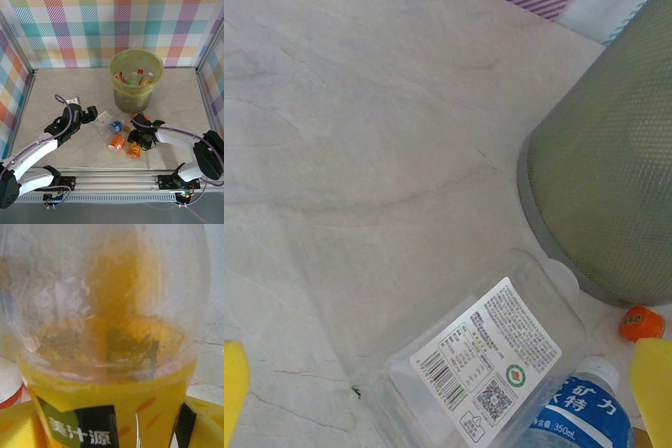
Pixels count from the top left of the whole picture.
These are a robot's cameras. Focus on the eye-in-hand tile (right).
- How far is the blue-label bottle at pixel (x=585, y=409) beyond where the jaws currently end, along the gripper axis, in centimetres? Answer in JSON.
- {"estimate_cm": 8.3}
- How far forward must the end effector still travel before its fingertips draw even with the orange cap at pixel (x=641, y=322), in centimetres? Answer in JSON.
- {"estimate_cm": 17.2}
- How far laterally do the gripper fingers have to travel to be aligned with the orange cap at pixel (x=641, y=322), in centimetres? Answer in JSON. Count right as positive.
- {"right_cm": 16.9}
- Where is the blue-label bottle at pixel (x=585, y=409) left-right relative to the gripper fingers, and how far, in centimetres? Answer in JSON. Count right as positive.
- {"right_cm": 8.9}
- Given the wrist camera frame, should the end effector be moved up or down to point directly at the blue-label bottle at pixel (x=585, y=409)? Answer in JSON.
- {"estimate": "down"}
